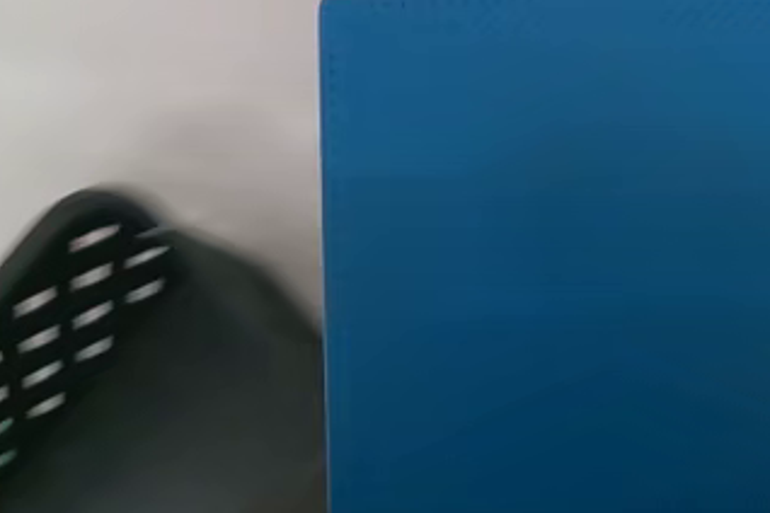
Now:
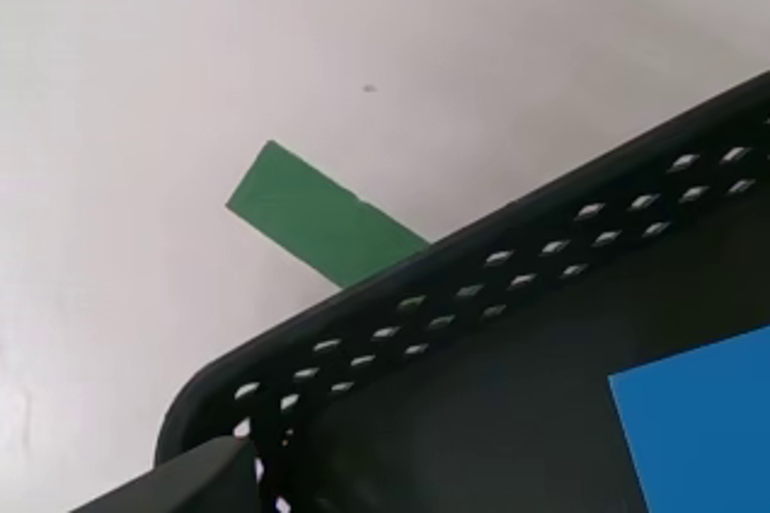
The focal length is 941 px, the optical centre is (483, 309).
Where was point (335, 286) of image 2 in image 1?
out of view
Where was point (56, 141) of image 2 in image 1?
out of view
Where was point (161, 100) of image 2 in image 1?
out of view
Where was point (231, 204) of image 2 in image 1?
out of view
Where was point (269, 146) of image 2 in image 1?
out of view
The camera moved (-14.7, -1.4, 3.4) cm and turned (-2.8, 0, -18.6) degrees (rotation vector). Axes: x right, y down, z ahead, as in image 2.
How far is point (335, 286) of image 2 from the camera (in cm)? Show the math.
Match in image 1: out of view, so can't triangulate
Depth ≈ 27.2 cm
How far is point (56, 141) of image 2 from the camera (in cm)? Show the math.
Match in image 1: out of view, so can't triangulate
Depth ≈ 30.4 cm
